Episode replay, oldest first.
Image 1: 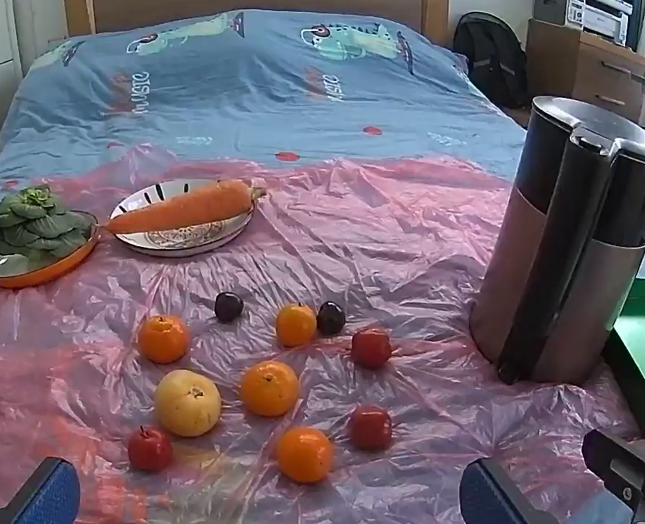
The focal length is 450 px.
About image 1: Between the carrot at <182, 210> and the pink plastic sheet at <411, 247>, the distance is 0.279 metres.
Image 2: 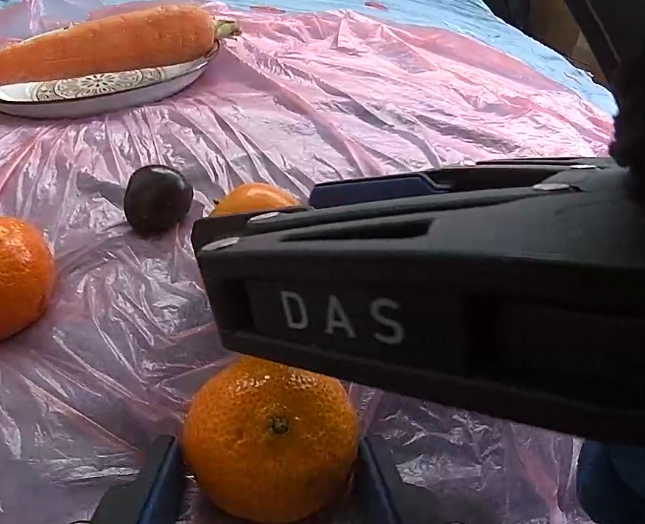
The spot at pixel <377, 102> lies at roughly 0.269 metres from the camera.
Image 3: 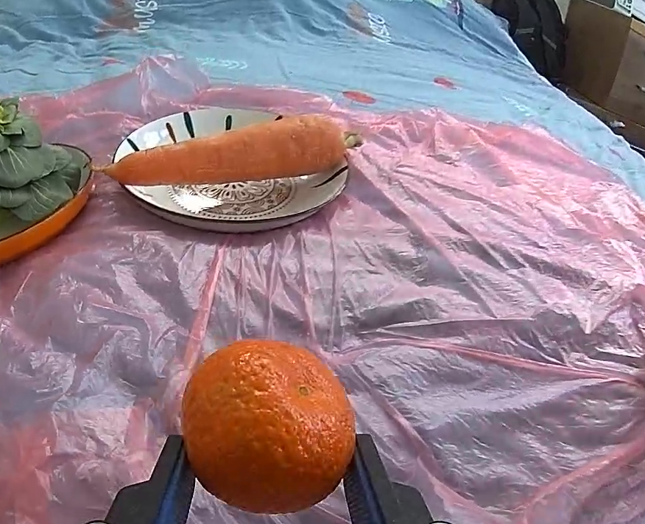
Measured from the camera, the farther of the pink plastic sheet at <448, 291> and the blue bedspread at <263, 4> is the blue bedspread.
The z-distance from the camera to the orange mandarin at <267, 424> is 0.095 metres.
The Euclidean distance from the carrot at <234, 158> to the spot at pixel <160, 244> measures 0.090 metres.
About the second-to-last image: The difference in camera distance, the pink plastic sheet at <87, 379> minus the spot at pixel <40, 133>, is -0.095 metres.
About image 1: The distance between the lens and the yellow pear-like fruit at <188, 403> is 0.307 metres.
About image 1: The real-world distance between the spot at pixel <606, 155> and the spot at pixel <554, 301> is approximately 0.108 metres.
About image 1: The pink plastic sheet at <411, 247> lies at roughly 0.518 metres from the camera.
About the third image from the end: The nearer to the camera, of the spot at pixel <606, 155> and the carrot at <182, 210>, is the spot at pixel <606, 155>.
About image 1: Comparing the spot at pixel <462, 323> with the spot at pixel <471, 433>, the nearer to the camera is the spot at pixel <471, 433>.
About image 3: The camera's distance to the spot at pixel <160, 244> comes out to 0.275 metres.
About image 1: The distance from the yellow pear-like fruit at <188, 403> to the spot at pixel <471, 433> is 0.219 metres.
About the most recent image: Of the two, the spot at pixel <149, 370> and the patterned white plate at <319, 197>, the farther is the patterned white plate at <319, 197>.
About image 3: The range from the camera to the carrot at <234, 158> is 0.324 metres.
